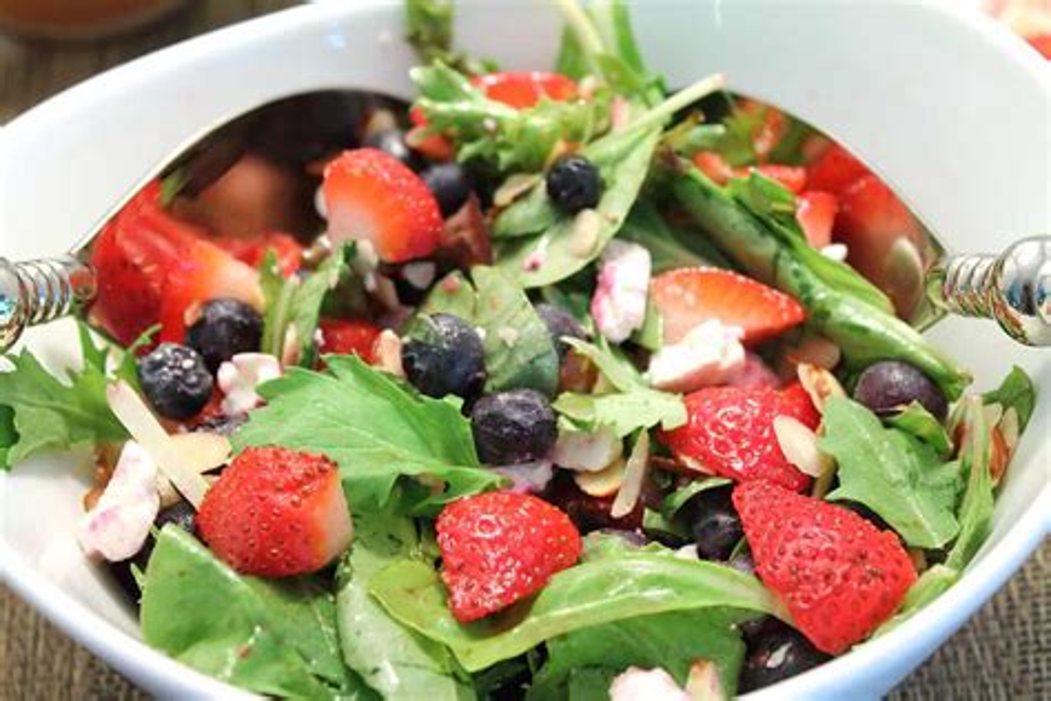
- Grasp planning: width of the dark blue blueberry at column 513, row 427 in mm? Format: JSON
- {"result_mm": 15}
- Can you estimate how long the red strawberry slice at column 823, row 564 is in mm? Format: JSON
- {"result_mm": 32}
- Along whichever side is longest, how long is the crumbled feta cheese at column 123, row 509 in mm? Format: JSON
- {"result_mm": 19}
